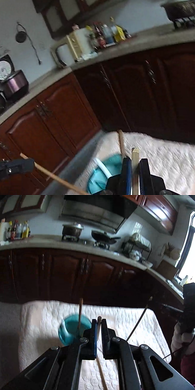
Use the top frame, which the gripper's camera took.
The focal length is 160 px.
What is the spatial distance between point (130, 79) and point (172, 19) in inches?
20.20

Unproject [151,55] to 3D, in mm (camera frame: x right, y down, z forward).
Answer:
(309, -255, 888)

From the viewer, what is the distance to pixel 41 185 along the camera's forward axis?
124.1 cm

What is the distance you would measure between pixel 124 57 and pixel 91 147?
39.61 inches

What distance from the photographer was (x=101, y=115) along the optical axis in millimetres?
1604

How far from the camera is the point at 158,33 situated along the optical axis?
3.223ft

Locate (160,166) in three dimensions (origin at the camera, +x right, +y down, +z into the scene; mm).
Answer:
(170, 191, 392)

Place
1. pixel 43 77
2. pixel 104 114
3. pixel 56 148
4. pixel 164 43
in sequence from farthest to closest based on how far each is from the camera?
pixel 43 77 → pixel 104 114 → pixel 56 148 → pixel 164 43

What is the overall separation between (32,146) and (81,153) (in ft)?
1.729

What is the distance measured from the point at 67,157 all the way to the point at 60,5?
5.241 ft

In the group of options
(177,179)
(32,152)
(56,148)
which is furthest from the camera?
(56,148)

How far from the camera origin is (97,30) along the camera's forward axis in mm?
1453

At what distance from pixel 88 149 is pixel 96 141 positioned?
133mm

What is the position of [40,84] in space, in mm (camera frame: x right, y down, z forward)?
(-502, -121, 1355)

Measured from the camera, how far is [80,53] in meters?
1.605

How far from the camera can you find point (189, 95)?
844mm

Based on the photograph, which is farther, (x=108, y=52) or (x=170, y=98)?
(x=108, y=52)

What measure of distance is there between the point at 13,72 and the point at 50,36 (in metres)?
0.899

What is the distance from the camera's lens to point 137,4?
130.6 centimetres

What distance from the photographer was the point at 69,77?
1489 mm

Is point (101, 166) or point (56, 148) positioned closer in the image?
point (101, 166)

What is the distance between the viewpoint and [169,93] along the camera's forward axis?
0.939 m

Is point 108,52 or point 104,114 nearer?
point 108,52
